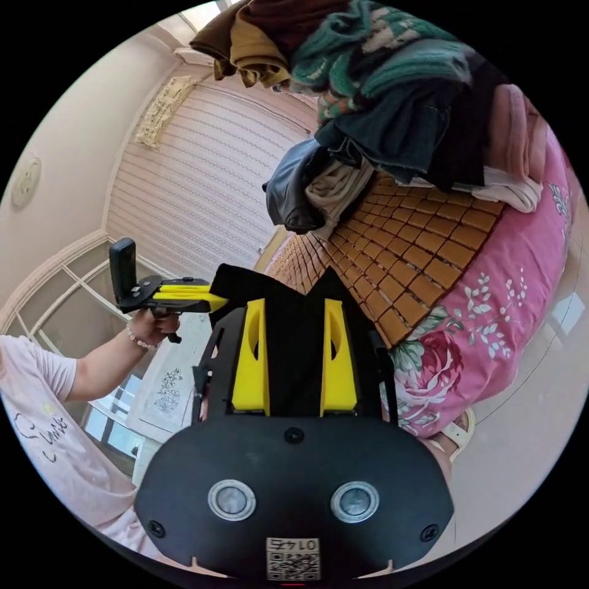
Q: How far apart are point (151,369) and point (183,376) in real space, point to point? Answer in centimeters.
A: About 31.6 cm
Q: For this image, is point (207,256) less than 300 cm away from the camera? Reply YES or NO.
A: YES
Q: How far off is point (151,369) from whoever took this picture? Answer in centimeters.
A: About 116.3 cm
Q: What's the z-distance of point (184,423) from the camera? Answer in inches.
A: About 39.8 in
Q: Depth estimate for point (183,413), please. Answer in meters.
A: About 1.064 m
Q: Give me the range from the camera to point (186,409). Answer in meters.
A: About 1.106 m
